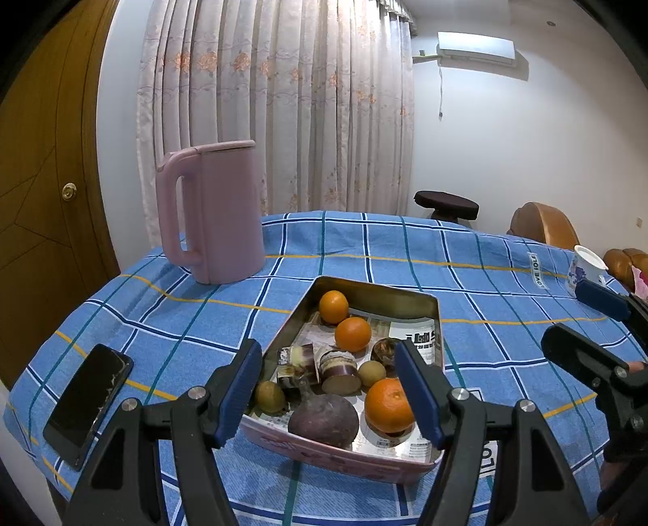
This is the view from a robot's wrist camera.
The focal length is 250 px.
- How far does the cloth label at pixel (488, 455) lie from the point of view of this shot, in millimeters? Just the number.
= 135
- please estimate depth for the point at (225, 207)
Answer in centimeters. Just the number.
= 33
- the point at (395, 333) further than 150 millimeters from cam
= Yes
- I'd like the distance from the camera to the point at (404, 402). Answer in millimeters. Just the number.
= 163
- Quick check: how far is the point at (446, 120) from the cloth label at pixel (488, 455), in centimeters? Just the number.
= 279
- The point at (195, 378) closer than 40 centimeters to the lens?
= Yes
